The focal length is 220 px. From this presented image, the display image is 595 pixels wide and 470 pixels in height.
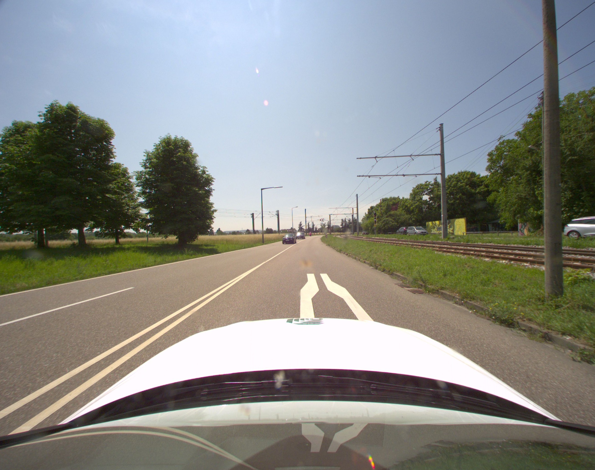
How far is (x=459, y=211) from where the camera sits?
173 ft

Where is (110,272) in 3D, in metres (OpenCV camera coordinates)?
(-8.17, 1.63, 9.50)

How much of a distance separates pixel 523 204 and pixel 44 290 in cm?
3310

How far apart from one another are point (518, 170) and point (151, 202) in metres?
33.6

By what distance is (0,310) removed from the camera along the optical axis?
4803 mm

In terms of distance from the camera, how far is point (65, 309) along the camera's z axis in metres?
4.78

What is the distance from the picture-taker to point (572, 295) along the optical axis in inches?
149

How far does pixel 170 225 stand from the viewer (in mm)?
19753

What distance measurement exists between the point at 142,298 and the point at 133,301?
0.76 feet

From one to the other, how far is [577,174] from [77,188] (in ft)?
114

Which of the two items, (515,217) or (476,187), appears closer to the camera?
(515,217)

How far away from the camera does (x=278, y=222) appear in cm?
5872

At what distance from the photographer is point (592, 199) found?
15560mm

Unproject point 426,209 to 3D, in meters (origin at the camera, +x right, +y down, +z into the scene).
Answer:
(32.81, -6.36, 58.68)

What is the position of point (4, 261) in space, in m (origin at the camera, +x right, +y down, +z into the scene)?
(-15.43, 1.40, 11.57)

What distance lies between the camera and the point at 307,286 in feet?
21.7

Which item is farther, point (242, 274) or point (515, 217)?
point (515, 217)

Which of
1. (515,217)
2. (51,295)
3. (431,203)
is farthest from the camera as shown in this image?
(431,203)

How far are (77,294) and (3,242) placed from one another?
38477mm

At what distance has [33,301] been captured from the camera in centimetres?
551

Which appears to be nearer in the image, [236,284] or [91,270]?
[236,284]

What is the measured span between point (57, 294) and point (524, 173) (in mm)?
30272

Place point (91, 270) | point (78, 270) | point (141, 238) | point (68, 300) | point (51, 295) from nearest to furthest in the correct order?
point (68, 300) → point (51, 295) → point (78, 270) → point (91, 270) → point (141, 238)
